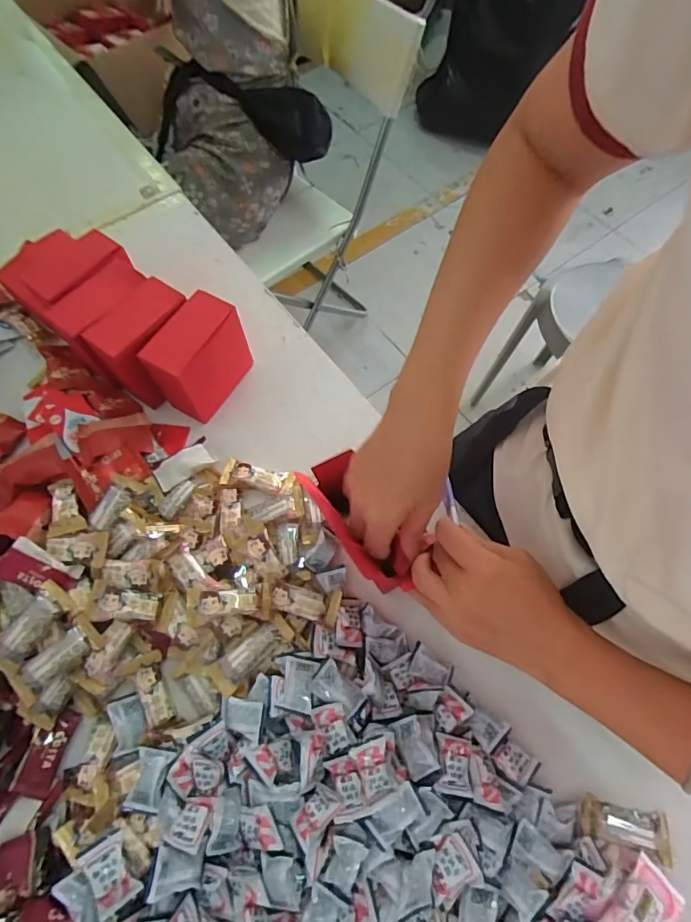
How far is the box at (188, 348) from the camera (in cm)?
52.1
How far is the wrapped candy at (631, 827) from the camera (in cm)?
38.2
